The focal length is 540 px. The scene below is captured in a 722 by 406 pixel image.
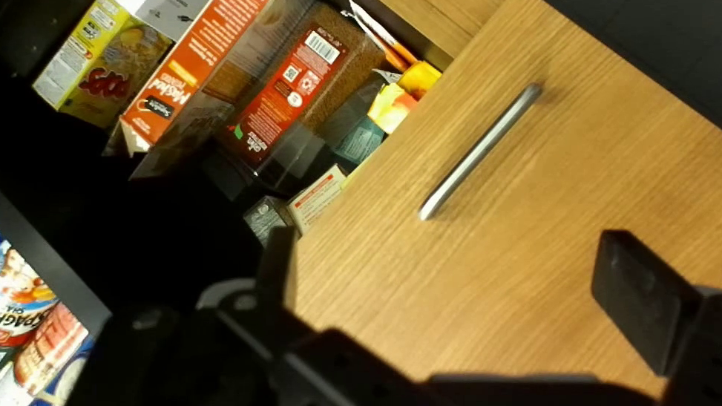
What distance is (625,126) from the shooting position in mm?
317

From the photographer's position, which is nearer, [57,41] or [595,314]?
[595,314]

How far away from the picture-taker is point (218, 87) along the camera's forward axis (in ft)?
1.67

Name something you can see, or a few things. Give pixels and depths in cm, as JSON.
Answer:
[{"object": "door", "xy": [671, 165], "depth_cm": 31.3}]

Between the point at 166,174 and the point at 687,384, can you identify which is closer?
the point at 687,384

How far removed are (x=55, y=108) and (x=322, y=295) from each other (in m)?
0.33

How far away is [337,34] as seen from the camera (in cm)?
51.9

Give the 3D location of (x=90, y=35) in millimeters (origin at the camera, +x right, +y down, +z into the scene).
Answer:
(-248, -154, 489)

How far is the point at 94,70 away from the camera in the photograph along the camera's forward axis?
494mm

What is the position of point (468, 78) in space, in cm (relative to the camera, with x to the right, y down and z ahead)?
(6.6, -7.6, 33.2)

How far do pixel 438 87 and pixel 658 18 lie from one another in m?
0.40

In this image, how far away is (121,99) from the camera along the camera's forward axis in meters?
0.54

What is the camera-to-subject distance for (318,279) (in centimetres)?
34.5

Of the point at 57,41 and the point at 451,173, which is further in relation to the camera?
the point at 57,41

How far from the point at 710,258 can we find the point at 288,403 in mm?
297

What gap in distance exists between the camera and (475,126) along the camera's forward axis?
13.03 inches

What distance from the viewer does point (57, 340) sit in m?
0.46

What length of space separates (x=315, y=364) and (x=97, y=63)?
49.1 cm
